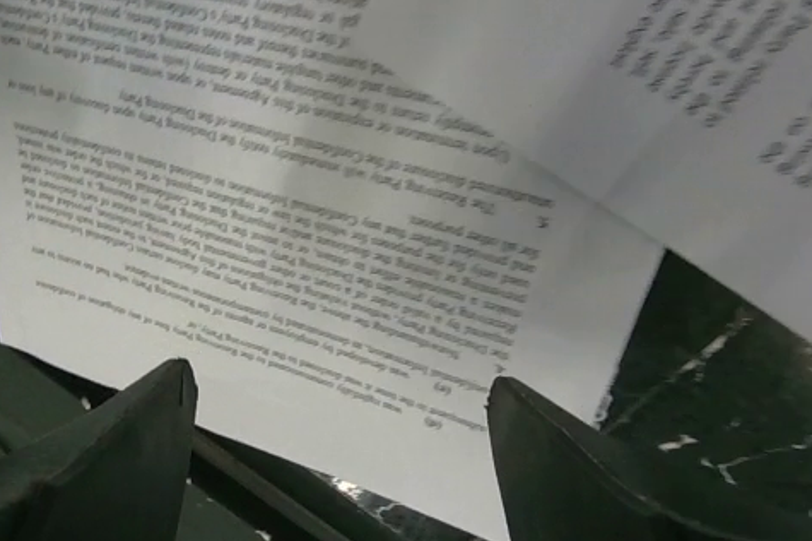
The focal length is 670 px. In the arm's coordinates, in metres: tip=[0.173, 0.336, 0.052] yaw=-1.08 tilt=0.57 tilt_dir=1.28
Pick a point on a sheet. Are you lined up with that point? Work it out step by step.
Sheet: pixel (212, 187)
Where the gripper would land: (401, 311)
Offset right in the picture ≈ -0.057 m
Offset up in the picture ≈ 0.028 m
Picture right, in the arm's axes = (cos(yaw), sin(yaw)) = (cos(-1.08), sin(-1.08)) = (0.471, -0.882)
Picture up, in the arm's axes = (-sin(yaw), cos(yaw)) = (0.882, 0.471)
Move = offset right × picture right + offset up × picture up = -0.057 × (0.471, -0.882) + 0.028 × (0.882, 0.471) = (-0.002, 0.063) m
New position = tip + move = (0.173, 0.336) + (-0.002, 0.063) = (0.171, 0.399) m
Distance to move = √((-0.002)² + 0.063²) = 0.063 m
Lined up (within 0.02 m)? 0.063 ≥ 0.02, so no
